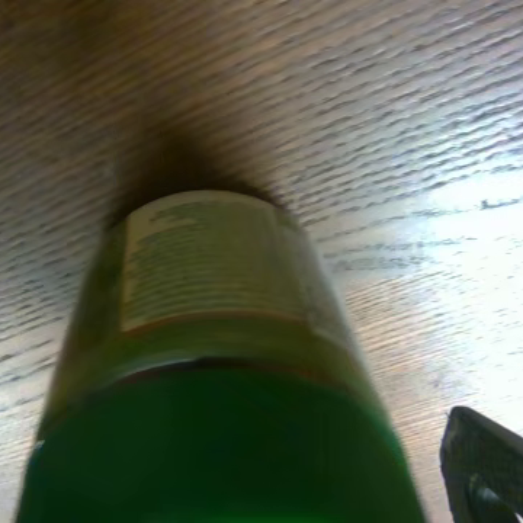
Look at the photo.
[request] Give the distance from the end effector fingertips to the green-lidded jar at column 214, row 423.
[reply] approx 38 mm
